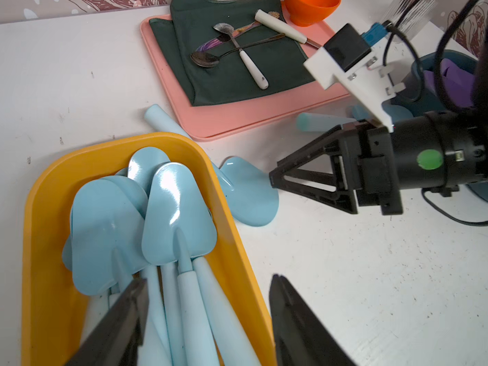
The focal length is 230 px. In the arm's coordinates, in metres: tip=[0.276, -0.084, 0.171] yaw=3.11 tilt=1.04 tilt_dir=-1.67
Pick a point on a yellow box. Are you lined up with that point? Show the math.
Yellow box: at (36, 238)
Spot straight below the gripper: (191, 299)
Error right in the picture ≈ -0.127 m
Error up in the picture ≈ 0.038 m
Picture right, in the arm's axes = (cos(yaw), sin(yaw)) = (cos(3.11), sin(3.11)) = (-1.000, 0.032)
Picture up, in the arm's axes = (-sin(yaw), cos(yaw)) = (-0.032, -1.000)
Move = error right × picture right + error up × picture up = -0.127 × (-1.000, 0.032) + 0.038 × (-0.032, -1.000) = (0.126, -0.042) m
Target = tip + move = (0.276, -0.084) + (0.126, -0.042) = (0.402, -0.126) m
Distance to move = √(0.126² + (-0.042)²) = 0.133 m
Lined up (within 0.02 m)? 0.133 ≥ 0.02, so no
